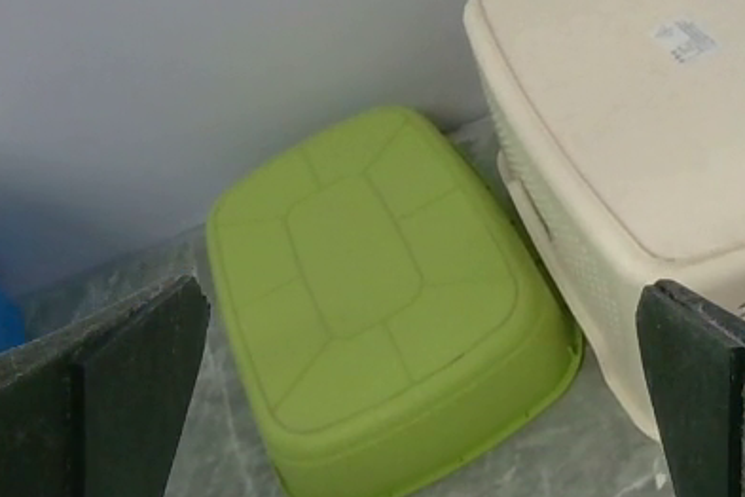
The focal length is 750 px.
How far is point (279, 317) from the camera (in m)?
0.602
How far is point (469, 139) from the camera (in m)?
0.778
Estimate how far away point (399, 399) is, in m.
0.529
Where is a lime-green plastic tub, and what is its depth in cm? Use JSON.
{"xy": [378, 304], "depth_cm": 58.3}
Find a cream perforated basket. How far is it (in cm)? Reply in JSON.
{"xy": [738, 116], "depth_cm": 44.9}
